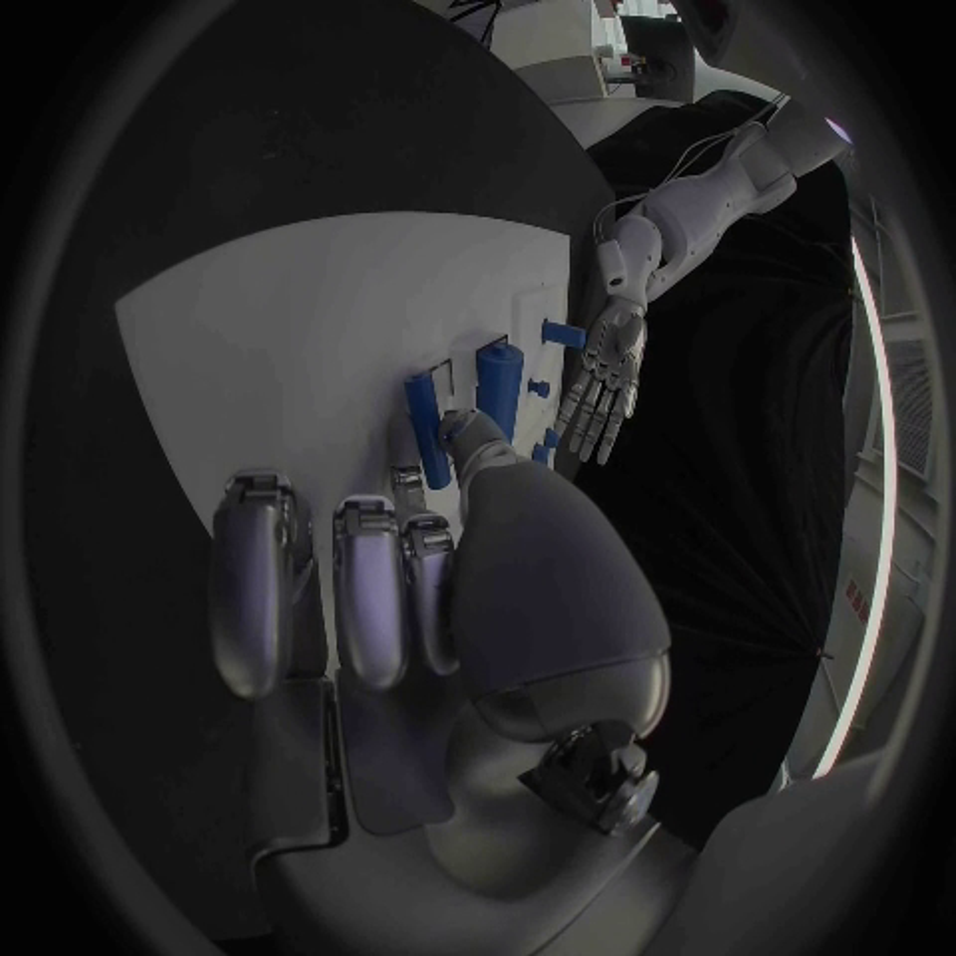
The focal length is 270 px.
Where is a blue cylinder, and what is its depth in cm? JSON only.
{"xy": [498, 367], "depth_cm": 16.0}
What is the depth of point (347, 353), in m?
0.113
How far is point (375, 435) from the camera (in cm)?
13.8
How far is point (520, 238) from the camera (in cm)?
20.7
